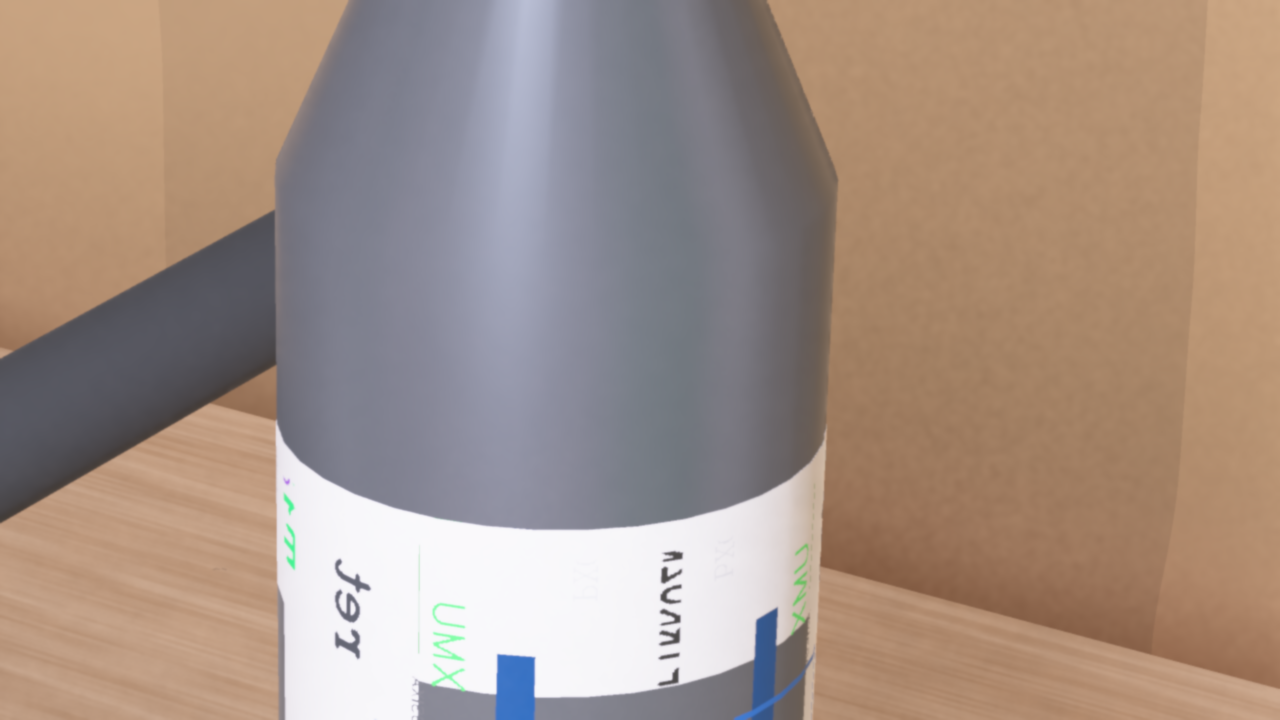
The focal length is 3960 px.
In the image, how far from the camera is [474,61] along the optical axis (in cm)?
50.2

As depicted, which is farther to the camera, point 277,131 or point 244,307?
point 277,131

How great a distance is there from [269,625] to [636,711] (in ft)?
1.00

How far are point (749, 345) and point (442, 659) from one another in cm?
5.8

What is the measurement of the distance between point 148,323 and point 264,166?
383mm

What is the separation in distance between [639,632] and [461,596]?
24mm

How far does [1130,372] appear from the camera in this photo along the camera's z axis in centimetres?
88.4

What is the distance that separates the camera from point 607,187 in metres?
0.50

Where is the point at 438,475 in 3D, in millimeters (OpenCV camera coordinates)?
(-26, 15, 514)

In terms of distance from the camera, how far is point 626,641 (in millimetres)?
522

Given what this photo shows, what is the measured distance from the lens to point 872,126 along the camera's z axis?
2.945ft

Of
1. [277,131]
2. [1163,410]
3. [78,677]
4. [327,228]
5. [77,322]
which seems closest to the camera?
[327,228]

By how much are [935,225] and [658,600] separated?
38.7 cm

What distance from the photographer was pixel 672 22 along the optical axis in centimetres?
50.5

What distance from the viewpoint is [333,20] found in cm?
96.5

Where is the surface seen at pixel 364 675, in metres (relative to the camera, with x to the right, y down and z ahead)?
(-0.037, 0.042, 0.531)

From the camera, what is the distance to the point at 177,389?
61.1 centimetres

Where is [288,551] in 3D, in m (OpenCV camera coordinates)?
(-0.048, 0.026, 0.542)

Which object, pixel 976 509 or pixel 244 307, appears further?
pixel 976 509

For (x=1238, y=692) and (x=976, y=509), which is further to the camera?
(x=976, y=509)

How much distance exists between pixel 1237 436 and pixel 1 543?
0.27m

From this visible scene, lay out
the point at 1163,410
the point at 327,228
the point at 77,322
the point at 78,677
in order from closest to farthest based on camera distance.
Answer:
the point at 327,228
the point at 77,322
the point at 78,677
the point at 1163,410

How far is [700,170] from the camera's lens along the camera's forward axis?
0.51m
